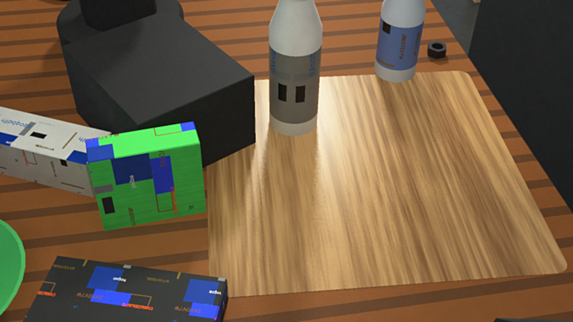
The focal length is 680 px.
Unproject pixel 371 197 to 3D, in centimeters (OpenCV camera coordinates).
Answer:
(7.3, 3.2, 58.7)

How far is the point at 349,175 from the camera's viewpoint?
608mm

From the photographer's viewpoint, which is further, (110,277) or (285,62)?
(285,62)

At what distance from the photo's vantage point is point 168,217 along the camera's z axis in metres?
0.564

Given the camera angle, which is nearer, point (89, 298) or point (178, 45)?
point (89, 298)

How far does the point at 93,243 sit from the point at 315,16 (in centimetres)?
26.4

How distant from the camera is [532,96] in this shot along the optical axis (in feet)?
3.732

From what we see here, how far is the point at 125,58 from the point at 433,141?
296 mm

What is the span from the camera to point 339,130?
2.147 ft

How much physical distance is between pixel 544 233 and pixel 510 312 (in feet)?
0.299

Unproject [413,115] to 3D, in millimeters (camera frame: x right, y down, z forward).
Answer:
(126, -45, 673)

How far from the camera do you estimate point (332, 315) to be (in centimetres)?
49.7

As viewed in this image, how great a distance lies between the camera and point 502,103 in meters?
1.246

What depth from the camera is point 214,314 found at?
18.36 inches

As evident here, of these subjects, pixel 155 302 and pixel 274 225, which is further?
pixel 274 225

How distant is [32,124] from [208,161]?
15.6 cm

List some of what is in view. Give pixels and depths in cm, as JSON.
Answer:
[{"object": "nut", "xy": [437, 50], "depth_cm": 74.4}, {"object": "box", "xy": [147, 175], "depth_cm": 52.7}]

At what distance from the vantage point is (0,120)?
0.597m
